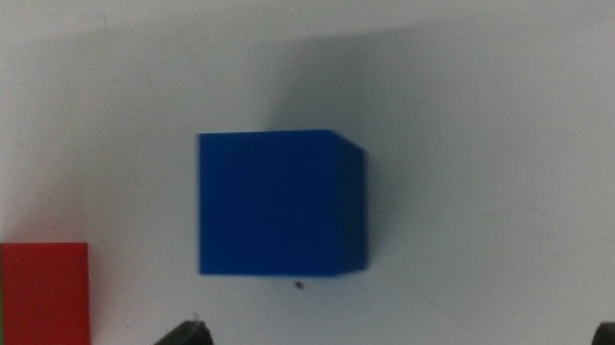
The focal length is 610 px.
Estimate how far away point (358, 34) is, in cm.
25.8
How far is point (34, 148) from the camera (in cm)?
28.4
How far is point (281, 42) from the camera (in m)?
0.264
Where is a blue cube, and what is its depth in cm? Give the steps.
Pixel: (282, 202)
Edges: (283, 131), (283, 275)
Size in the image = 275 - 131 = 144 px
Real size ≈ 4.9 cm
Depth = focal length × real size / size in the image = 610 × 4.9 / 144 = 20.8 cm
